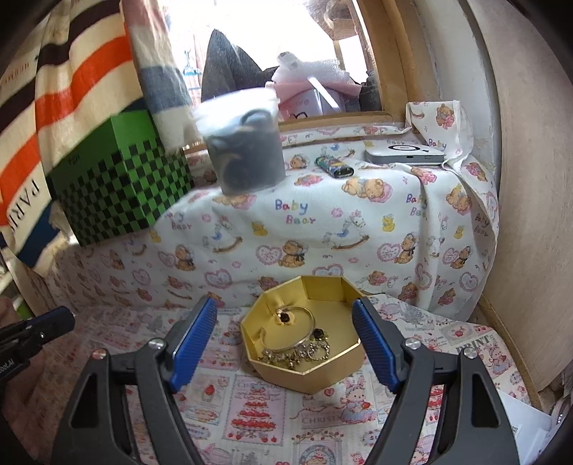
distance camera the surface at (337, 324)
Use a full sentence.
The surface at (337, 324) is at a depth of 21.5 centimetres.
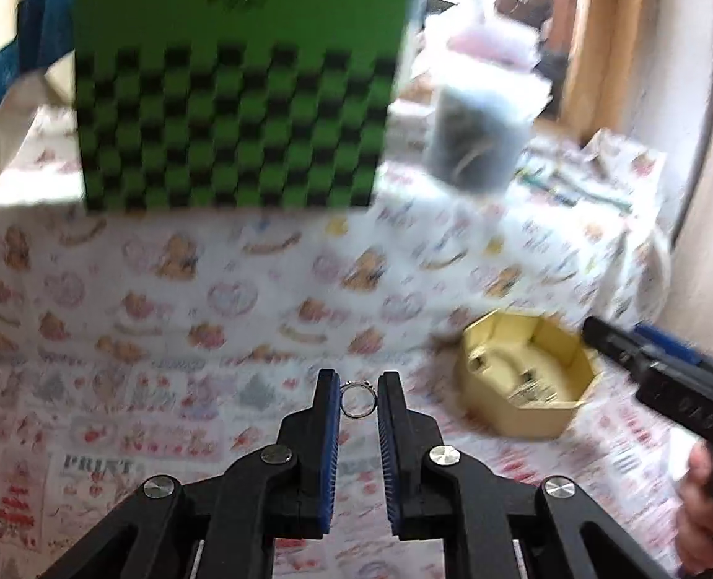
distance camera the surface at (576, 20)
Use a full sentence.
The surface at (576, 20) is at a depth of 34.8 centimetres.
